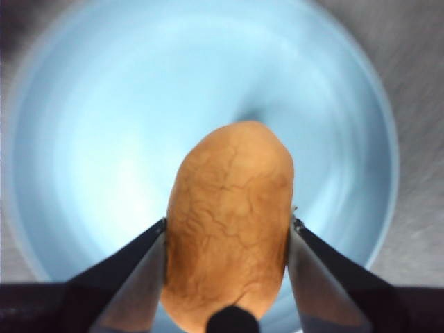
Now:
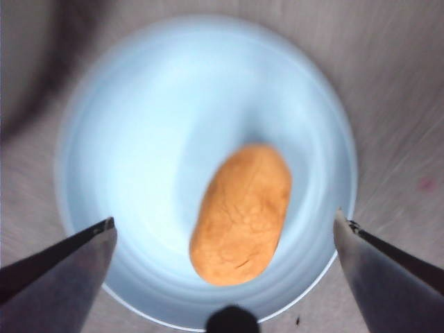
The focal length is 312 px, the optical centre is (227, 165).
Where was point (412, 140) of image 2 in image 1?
out of view
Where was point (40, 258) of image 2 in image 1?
on the gripper
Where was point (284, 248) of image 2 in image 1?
hidden
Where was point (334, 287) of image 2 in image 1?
hidden
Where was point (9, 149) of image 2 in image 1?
out of view
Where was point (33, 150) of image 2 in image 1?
out of view
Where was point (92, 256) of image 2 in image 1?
on the gripper
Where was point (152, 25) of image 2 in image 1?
out of view
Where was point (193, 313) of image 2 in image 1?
out of view
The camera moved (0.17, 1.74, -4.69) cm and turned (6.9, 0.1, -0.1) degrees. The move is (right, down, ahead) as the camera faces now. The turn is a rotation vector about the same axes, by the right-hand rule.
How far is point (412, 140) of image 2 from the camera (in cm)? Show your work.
In image 1: out of view, so can't triangulate
Depth by eye ≈ 22.6 cm
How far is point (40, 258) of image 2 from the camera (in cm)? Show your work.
In image 1: it moves with the camera, so can't triangulate
Depth by eye ≈ 9.2 cm
